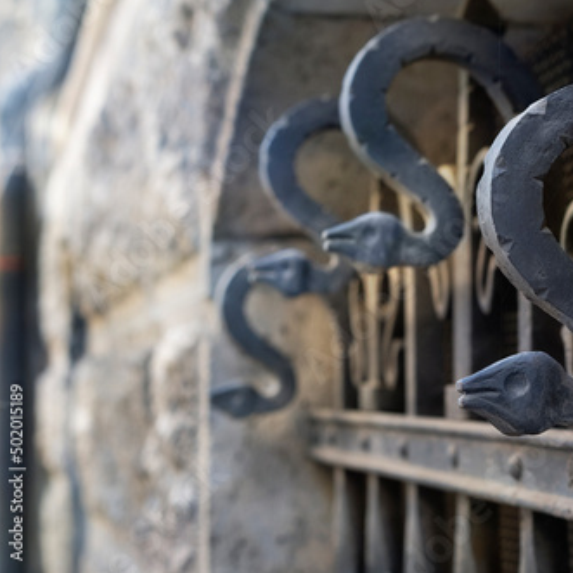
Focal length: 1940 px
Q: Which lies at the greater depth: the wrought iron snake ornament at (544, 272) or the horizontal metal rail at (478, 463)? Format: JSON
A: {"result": "horizontal metal rail"}
